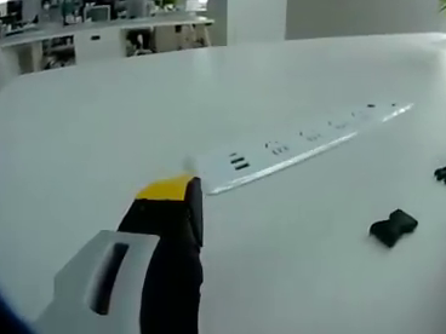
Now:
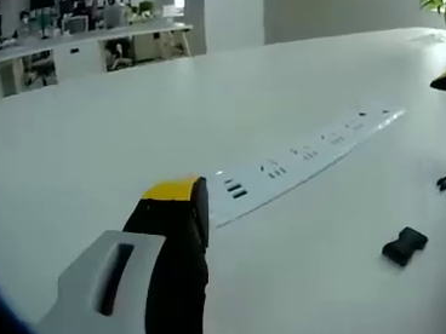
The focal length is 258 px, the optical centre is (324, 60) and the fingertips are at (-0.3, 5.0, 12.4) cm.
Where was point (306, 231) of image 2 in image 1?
[300, 205]
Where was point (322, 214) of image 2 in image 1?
[318, 191]
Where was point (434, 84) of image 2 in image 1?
out of view
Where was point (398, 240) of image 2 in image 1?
[388, 221]
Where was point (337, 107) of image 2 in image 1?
[346, 99]
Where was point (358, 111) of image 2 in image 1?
[366, 103]
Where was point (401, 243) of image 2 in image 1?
[391, 224]
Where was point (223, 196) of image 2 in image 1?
[226, 168]
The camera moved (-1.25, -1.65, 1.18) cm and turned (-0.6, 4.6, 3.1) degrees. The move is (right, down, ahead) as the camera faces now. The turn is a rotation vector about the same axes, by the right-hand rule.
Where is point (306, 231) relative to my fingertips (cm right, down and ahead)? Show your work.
Match in image 1: (300, 205)
Lens distortion: too large to triangulate
Depth ~ 15.1 cm
Right of the camera ~ -1.3 cm
Down from the camera ~ 12.0 cm
Offset = (right, down, depth) - fingertips = (-1.3, 12.0, 15.1) - (-0.3, 5.0, 12.4) = (-1.0, 7.0, 2.7) cm
Between the fingers? no
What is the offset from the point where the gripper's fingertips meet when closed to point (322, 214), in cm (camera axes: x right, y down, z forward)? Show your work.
Match in image 1: (318, 191)
Lens distortion: too large to triangulate
Depth ~ 16.9 cm
Right of the camera ~ -0.1 cm
Down from the camera ~ 11.6 cm
Offset = (right, down, depth) - fingertips = (-0.1, 11.6, 16.9) - (-0.3, 5.0, 12.4) = (0.2, 6.6, 4.5) cm
Between the fingers? no
